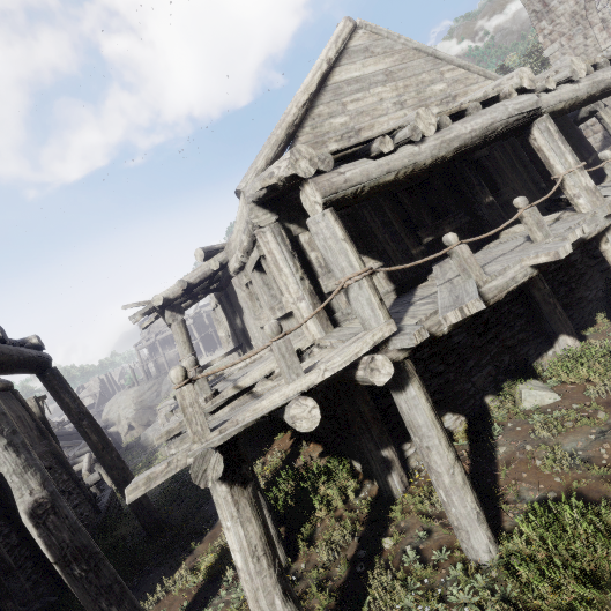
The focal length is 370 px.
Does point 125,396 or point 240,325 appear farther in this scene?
point 125,396

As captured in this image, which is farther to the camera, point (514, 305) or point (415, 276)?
point (514, 305)

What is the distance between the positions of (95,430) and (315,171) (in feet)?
27.1

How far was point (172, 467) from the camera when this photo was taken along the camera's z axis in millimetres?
3559

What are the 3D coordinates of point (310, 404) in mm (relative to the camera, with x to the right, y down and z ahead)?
(44, 972, 3722)

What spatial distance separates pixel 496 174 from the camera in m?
8.70

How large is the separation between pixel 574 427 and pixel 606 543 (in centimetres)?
257

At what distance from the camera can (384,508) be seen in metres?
6.24

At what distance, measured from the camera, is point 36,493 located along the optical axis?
4862 millimetres

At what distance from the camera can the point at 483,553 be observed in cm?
444

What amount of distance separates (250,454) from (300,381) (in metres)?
8.05

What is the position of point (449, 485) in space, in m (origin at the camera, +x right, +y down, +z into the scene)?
(1.68, 2.09, 4.44)

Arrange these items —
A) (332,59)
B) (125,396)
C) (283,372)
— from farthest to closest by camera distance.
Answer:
(125,396) → (332,59) → (283,372)

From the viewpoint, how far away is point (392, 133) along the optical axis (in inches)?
232

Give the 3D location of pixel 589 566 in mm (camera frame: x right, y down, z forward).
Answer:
(2761, 2524, 3759)

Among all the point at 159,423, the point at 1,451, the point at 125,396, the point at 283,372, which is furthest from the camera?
the point at 125,396

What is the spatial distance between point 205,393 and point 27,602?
5056mm

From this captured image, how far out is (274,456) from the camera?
10053 millimetres

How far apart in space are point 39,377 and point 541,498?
10.3m

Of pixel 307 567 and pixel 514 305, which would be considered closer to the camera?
pixel 307 567

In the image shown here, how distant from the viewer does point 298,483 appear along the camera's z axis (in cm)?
709

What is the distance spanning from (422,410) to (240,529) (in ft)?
7.64

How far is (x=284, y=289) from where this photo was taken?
21.5 ft
